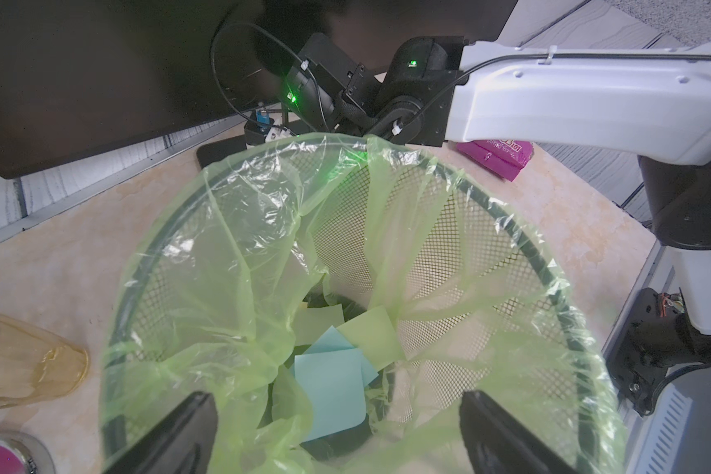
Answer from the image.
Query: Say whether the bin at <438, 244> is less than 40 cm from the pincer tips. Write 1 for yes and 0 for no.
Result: 1
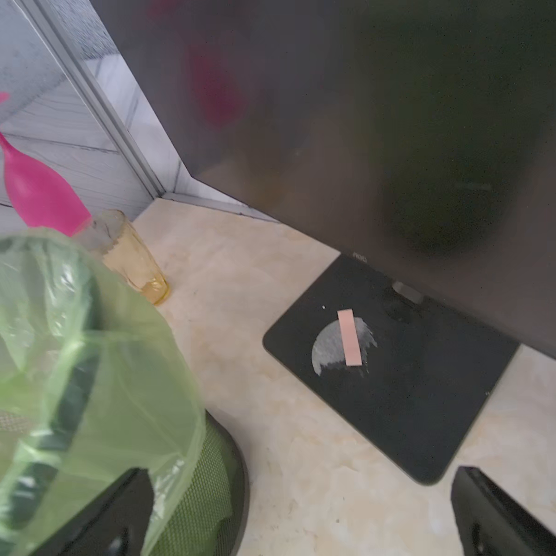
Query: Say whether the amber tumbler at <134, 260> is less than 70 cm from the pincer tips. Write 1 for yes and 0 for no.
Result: 1
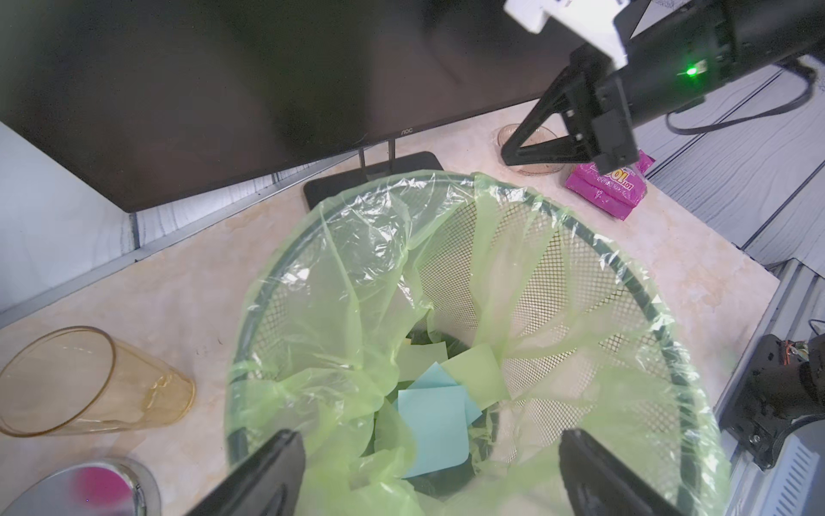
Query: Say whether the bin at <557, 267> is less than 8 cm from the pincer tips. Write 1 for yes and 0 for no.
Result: 0
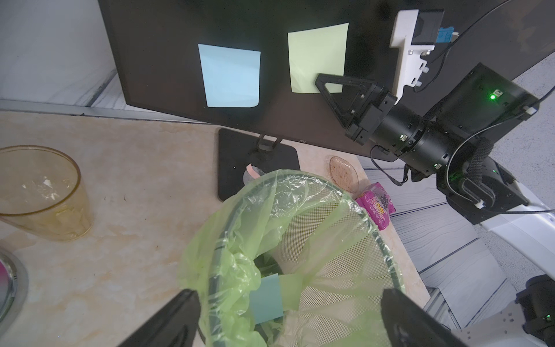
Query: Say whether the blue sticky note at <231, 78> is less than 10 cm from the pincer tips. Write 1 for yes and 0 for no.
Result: 0
